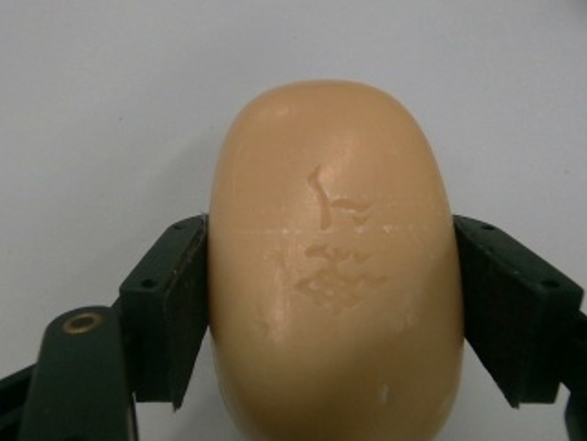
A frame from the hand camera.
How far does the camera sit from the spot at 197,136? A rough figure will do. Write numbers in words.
Fifteen centimetres
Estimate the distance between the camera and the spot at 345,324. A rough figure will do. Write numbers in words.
Seven centimetres
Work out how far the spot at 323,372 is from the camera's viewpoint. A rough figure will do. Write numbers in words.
Seven centimetres
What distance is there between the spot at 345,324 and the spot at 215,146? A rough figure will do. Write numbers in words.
Ten centimetres
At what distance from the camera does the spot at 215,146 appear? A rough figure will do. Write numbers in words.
Fifteen centimetres
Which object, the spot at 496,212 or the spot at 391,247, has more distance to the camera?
The spot at 496,212
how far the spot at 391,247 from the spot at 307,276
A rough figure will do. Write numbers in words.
Two centimetres
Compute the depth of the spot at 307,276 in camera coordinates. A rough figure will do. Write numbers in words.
Eight centimetres
